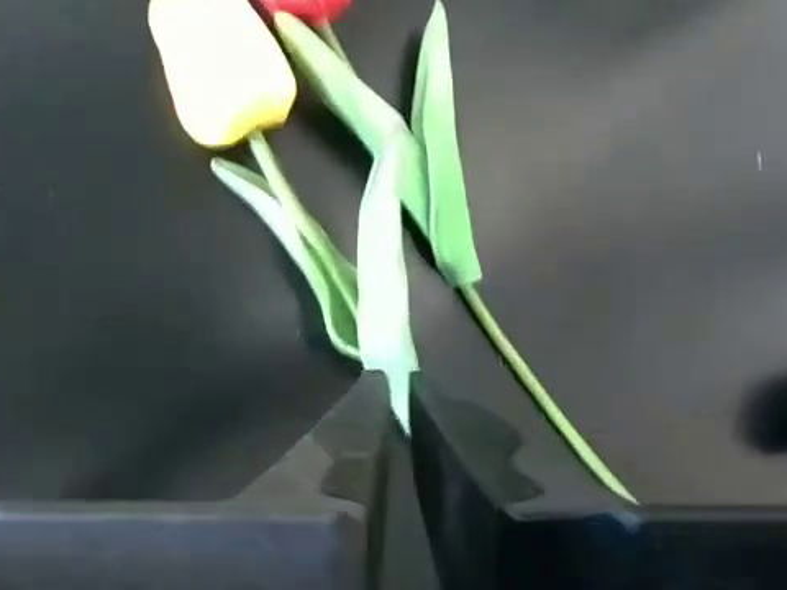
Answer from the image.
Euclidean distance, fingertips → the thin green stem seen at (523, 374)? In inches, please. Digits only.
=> 4.4
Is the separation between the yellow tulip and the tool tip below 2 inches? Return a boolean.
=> False
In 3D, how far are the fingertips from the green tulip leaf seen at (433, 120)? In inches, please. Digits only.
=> 4.4
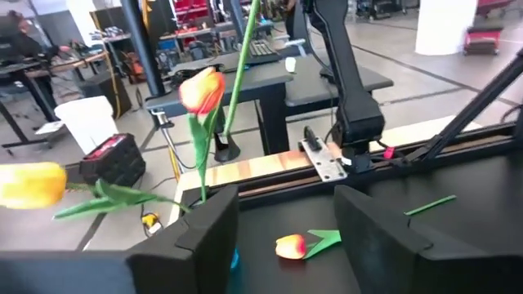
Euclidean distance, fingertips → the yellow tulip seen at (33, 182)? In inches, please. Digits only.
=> 7.8
